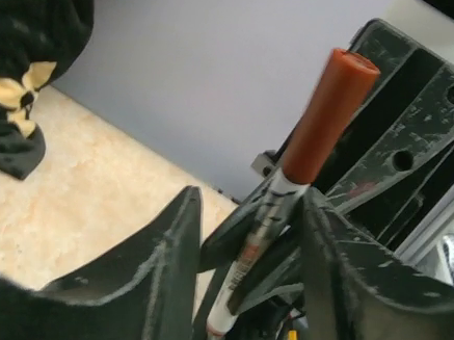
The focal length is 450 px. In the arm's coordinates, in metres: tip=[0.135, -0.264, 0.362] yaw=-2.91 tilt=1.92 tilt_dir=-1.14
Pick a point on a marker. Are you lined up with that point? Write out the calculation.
Marker: pixel (290, 173)
Going straight down, the gripper lands at: (244, 207)
Gap right in the image ≈ 0.002 m
Gap up in the image ≈ -0.013 m (measured parallel to the ground, though from here the point appears above the landing spot)
Image right, in the arm's axes = (cos(yaw), sin(yaw)) = (cos(-2.91), sin(-2.91)) = (-0.973, -0.230)
Image up, in the arm's axes = (-sin(yaw), cos(yaw)) = (0.230, -0.973)
Move = gap right × image right + gap up × image up = 0.002 × (-0.973, -0.230) + (-0.013) × (0.230, -0.973) = (-0.005, 0.012) m
Goal = tip + move = (0.135, -0.264) + (-0.005, 0.012) = (0.130, -0.252) m
Length of the move = √((-0.005)² + 0.012²) = 0.013 m
Lined up (within 0.02 m)? 0.013 < 0.02, so yes
